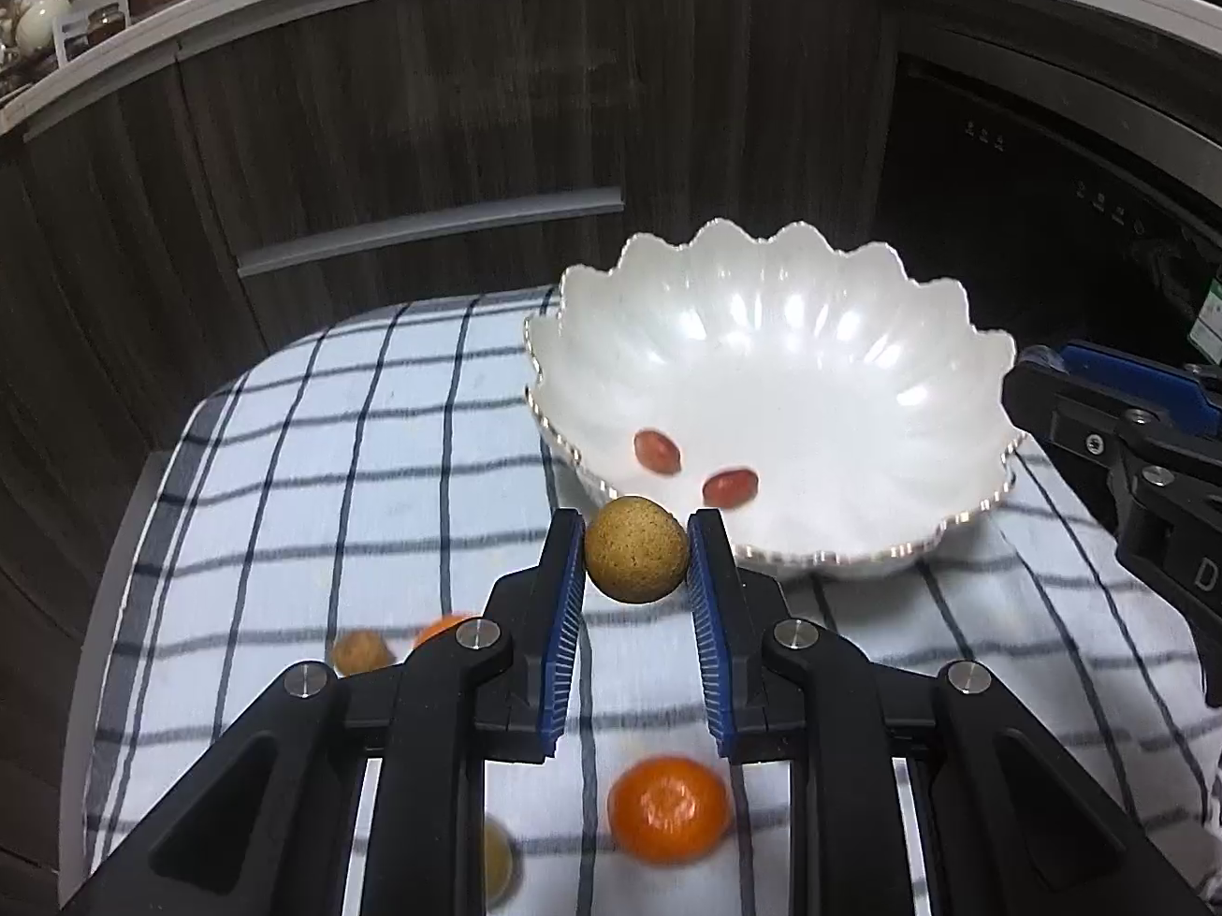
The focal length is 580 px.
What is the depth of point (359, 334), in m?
0.43
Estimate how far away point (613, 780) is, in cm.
19.1
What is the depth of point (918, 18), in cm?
60.1
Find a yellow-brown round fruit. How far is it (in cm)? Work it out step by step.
Pixel: (633, 539)
Edges: (635, 496), (635, 603)
Apparent size = 603 - 496 = 107 px
Real size ≈ 2.2 cm
Depth = focal length · real size / apparent size = 580 · 2.2 / 107 = 11.9 cm
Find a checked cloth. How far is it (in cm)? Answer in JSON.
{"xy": [363, 480], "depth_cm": 31.3}
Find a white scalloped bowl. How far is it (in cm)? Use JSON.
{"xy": [790, 357], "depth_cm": 38.7}
